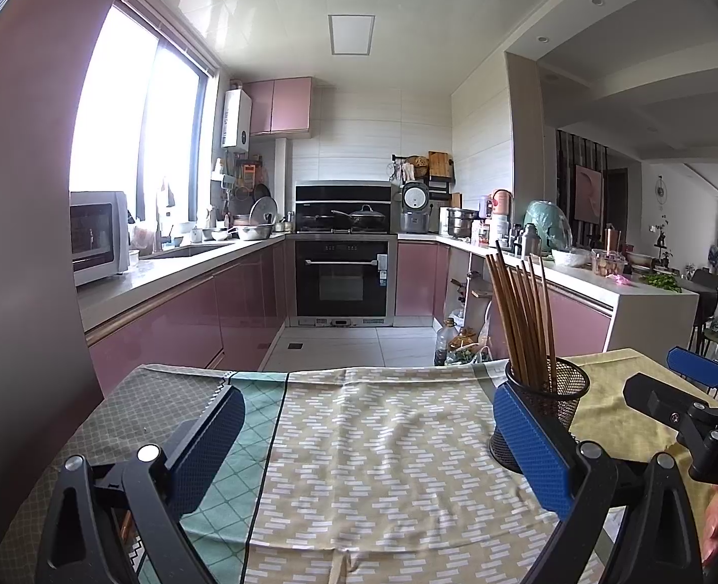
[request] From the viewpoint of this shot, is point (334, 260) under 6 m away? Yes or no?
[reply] yes
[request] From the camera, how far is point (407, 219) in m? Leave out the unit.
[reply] 2.61
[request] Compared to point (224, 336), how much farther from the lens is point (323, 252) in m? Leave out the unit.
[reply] 1.28
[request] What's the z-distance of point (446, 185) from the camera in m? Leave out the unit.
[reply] 2.86
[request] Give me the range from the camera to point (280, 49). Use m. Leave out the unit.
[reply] 1.82
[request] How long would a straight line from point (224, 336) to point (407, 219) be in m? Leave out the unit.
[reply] 1.89
